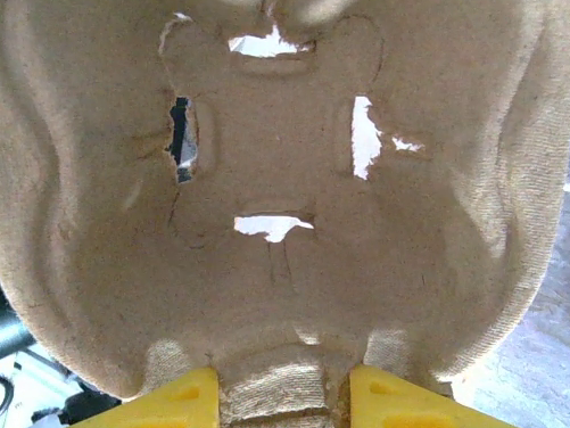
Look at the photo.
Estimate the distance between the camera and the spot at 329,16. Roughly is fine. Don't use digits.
ninety-two millimetres
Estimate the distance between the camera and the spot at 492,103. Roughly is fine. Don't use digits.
seventy-nine millimetres
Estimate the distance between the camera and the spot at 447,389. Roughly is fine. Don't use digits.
eighty-nine millimetres
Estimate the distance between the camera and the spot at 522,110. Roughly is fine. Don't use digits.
seventy-seven millimetres
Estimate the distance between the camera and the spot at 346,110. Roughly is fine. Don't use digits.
one hundred six millimetres
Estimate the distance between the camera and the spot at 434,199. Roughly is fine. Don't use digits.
ninety-three millimetres
